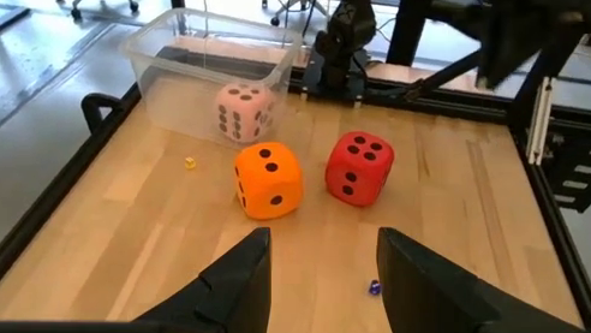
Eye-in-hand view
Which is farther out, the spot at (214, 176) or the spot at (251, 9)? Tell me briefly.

The spot at (251, 9), by depth.

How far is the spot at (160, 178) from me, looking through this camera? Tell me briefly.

The camera is 585mm from the spot at (160, 178).

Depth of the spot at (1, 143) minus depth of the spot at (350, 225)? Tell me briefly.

Around 1305mm deeper.

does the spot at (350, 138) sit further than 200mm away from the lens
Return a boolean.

true

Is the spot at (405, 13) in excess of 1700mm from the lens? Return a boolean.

false

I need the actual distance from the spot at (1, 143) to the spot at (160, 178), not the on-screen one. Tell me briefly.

The distance is about 1782mm.

